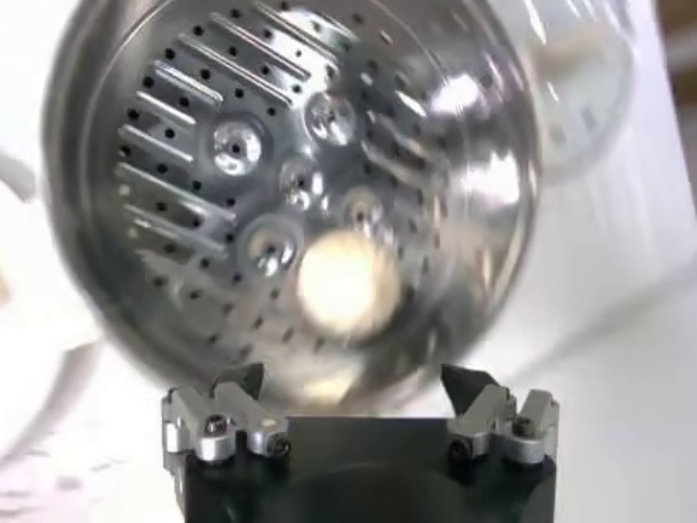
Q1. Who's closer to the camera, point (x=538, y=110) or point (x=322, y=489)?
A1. Point (x=322, y=489)

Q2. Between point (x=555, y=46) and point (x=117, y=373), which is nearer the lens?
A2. Point (x=117, y=373)

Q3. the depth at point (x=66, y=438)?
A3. 17.3 in

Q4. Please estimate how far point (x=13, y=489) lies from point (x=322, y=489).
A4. 18.1 in

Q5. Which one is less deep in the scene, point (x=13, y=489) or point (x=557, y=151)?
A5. Point (x=13, y=489)

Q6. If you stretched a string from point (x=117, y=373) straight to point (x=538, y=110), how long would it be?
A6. 23.0 in

